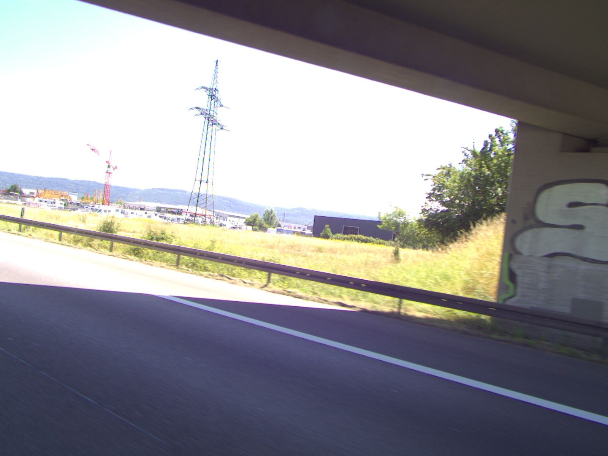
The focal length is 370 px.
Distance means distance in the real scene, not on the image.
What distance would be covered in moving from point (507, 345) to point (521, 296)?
12.8 feet

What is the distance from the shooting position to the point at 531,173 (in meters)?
11.1

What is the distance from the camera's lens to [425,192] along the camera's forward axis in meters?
27.0

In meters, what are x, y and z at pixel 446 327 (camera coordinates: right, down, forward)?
(3.29, 2.22, 8.77)

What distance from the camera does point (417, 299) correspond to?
9.13m

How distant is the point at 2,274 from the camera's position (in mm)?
7596

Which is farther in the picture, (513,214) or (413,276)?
(413,276)

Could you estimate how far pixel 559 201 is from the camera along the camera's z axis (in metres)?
10.7

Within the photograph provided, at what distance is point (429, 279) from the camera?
1375cm

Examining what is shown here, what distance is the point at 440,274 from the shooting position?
1384cm

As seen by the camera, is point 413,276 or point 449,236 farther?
point 449,236

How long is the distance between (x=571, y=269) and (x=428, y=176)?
58.9ft

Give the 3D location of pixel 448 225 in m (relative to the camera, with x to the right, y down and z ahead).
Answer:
(9.64, -0.14, 25.59)

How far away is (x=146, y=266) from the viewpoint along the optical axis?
41.3 ft

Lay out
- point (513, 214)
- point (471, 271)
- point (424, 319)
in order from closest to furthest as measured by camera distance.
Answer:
point (424, 319), point (513, 214), point (471, 271)

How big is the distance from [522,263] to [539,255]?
470 mm

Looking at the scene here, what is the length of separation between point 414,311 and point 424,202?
18.0 metres

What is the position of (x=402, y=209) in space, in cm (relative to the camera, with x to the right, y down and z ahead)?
(569, -101, 2192)

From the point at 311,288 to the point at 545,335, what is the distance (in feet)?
21.2

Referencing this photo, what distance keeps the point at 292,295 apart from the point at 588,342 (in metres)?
7.71

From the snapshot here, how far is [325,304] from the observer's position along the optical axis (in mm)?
9779

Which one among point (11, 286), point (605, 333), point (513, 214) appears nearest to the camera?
point (11, 286)

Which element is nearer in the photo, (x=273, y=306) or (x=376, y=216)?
(x=273, y=306)
